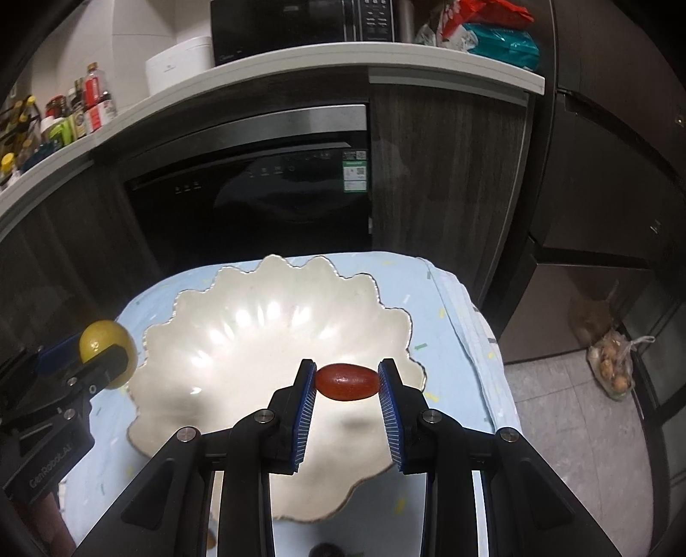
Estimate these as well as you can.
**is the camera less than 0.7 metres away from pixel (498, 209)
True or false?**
true

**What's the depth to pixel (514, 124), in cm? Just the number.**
35.6

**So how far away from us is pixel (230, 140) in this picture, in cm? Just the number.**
40.3

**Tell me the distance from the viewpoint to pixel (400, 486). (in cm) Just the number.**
17.9

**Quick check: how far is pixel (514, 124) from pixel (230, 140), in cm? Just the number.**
55.0

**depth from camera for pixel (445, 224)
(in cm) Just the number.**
53.6

